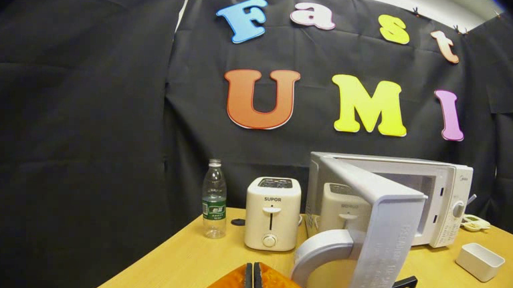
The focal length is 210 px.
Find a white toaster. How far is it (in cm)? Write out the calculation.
Location: (271, 192)
Opposite edges: (246, 212), (299, 215)
Apparent size = sqrt((299 - 246)^2 + (215 - 212)^2) = 53 px
Physical size ≈ 11.1 cm
Distance from the camera = focal length * physical size / apparent size = 210 * 11.1 / 53 = 44.0 cm
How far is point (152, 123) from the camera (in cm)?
71.7
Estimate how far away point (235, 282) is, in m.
0.111
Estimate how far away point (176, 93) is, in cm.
77.7
